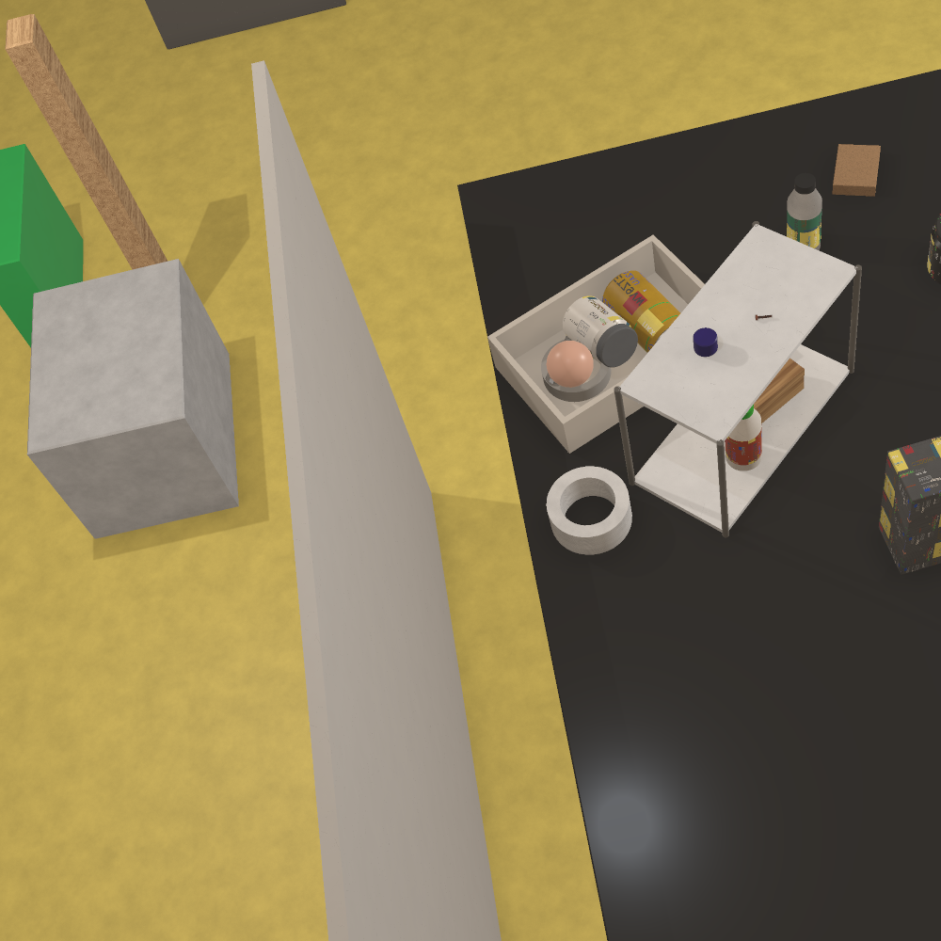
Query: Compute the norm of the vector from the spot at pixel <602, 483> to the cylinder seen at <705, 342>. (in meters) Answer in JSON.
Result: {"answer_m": 0.27}
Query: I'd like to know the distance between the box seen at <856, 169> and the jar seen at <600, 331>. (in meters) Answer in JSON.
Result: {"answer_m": 0.53}
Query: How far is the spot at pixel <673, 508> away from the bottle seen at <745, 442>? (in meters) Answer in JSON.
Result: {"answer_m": 0.14}
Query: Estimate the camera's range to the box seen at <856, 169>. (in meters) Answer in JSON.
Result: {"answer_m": 2.19}
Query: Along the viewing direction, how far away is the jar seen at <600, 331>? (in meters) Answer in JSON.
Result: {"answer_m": 2.00}
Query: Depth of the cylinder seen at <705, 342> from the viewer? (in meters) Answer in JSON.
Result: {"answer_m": 1.78}
